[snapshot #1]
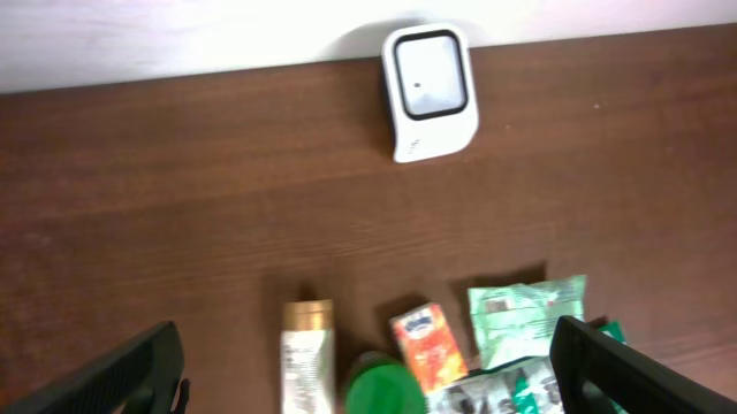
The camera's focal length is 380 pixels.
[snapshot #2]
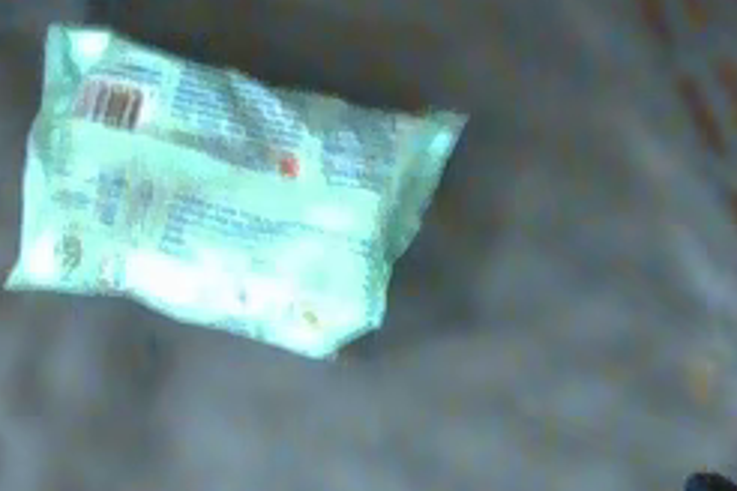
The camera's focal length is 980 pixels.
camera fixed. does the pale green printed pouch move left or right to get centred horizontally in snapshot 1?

Left.

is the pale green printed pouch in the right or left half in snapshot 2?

Left.

